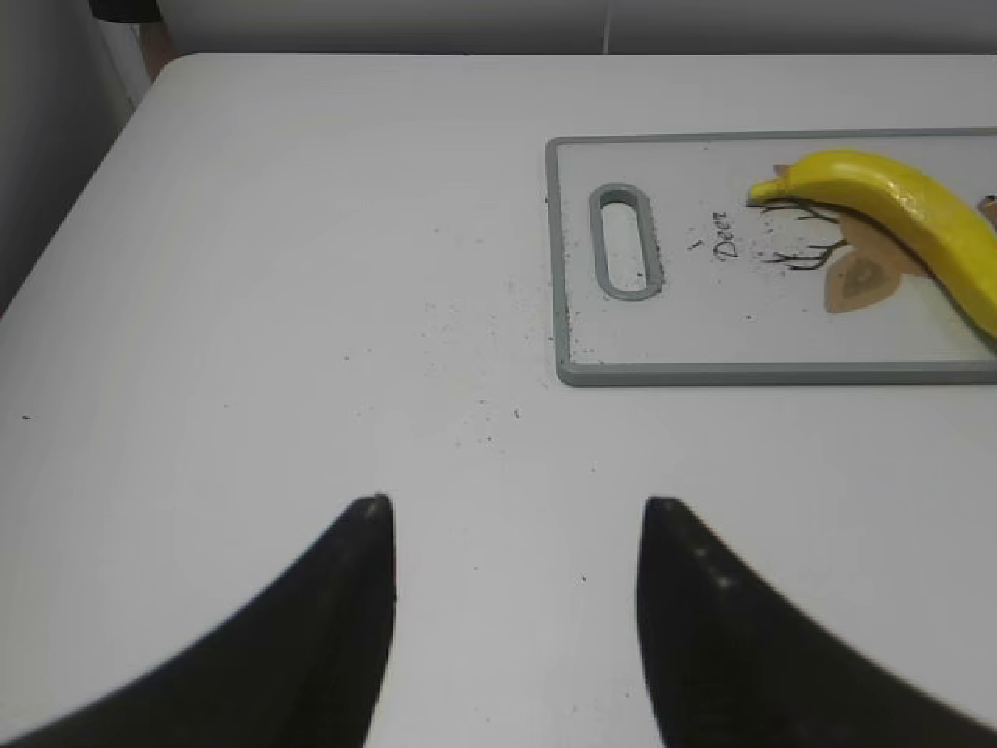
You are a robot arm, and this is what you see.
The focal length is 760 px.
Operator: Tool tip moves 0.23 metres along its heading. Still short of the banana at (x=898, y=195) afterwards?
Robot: Yes
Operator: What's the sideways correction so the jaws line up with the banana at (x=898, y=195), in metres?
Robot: 0.237 metres right, roughly.
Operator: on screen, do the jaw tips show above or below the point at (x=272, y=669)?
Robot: In the shot, the jaw tips are above the point at (x=272, y=669).
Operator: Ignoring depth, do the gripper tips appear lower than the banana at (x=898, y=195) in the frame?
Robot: Yes.
